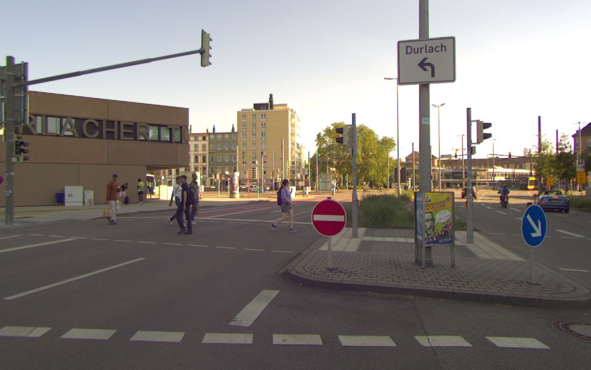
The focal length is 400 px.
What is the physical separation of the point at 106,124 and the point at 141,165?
152 inches

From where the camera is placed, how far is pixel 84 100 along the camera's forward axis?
2734 centimetres

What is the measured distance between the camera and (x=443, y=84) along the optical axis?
7.03 m

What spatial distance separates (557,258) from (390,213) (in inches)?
272

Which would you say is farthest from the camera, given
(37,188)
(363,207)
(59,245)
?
(37,188)

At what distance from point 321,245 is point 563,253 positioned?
5430 mm

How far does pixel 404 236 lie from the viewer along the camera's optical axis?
11.5 meters

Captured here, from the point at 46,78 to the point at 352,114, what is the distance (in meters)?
11.2

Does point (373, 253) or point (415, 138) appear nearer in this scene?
point (415, 138)

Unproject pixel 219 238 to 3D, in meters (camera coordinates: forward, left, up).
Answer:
(10.13, 1.98, -1.34)

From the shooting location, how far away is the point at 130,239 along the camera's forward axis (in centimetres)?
993

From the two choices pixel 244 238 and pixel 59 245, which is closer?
pixel 59 245

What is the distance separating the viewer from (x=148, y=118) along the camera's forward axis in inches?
1191

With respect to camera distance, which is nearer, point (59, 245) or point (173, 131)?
point (59, 245)

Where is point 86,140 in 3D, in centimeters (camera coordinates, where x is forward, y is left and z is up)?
(2747, 1514, 305)

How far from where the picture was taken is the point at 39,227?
12612mm

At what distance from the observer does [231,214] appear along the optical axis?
18.1 metres

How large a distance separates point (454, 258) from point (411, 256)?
0.83 m

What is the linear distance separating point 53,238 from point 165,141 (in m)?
22.2

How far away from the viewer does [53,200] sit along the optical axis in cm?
2622

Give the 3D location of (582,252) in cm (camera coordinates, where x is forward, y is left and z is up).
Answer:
(959, -655, -148)

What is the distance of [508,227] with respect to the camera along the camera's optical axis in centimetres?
1488

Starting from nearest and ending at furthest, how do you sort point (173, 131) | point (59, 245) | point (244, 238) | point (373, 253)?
point (373, 253) → point (59, 245) → point (244, 238) → point (173, 131)
